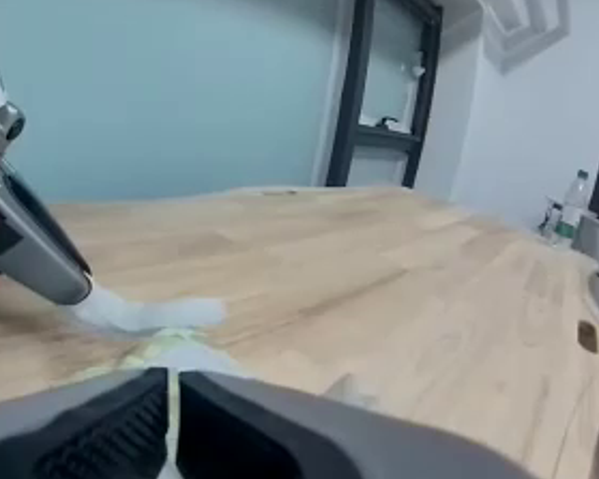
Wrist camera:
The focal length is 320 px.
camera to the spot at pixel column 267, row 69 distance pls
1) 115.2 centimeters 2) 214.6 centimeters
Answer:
1) 115.2 centimeters
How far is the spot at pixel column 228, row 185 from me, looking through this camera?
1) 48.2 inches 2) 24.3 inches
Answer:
1) 48.2 inches
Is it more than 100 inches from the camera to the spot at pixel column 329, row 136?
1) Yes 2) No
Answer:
2) No
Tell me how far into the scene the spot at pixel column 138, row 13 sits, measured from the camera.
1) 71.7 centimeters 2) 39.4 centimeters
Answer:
1) 71.7 centimeters
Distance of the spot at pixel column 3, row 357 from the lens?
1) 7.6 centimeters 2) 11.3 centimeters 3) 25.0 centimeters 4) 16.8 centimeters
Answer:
4) 16.8 centimeters
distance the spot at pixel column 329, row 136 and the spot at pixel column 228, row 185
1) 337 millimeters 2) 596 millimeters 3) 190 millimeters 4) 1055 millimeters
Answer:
2) 596 millimeters
